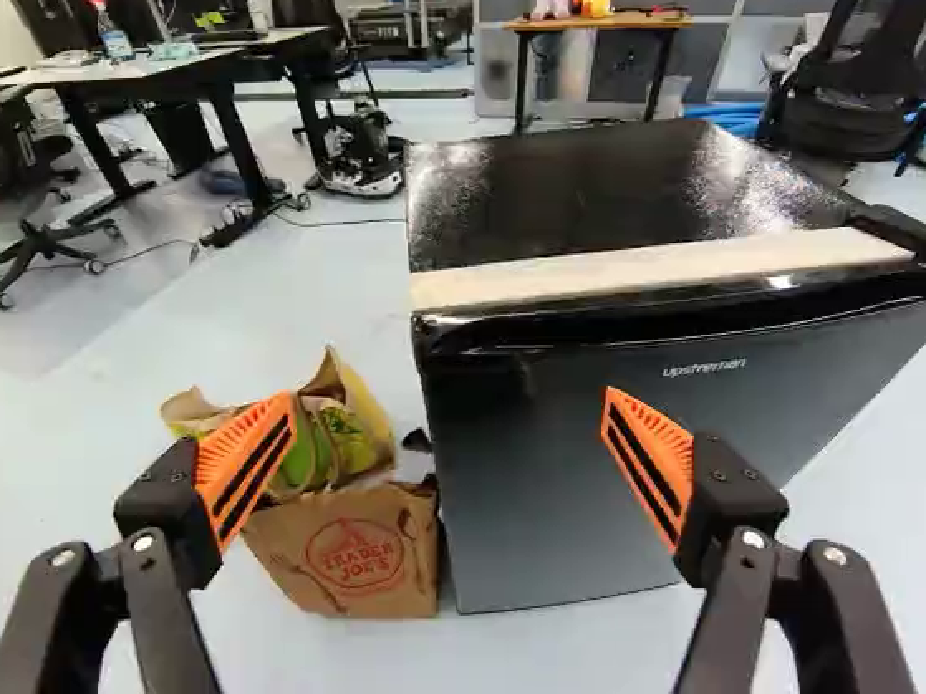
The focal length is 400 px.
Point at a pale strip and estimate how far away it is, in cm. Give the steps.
Position in the image: (525, 280)
Edges: (411, 294), (884, 241)
Size in the image = √((884 − 411)² + (294 − 241)²) = 476 px
Actual size ≈ 40.0 cm
Depth = focal length × actual size ÷ size in the image = 400 × 40.0 ÷ 476 = 33.6 cm
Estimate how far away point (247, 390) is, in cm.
126.0
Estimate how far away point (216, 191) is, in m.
2.487
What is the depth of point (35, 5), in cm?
287.3
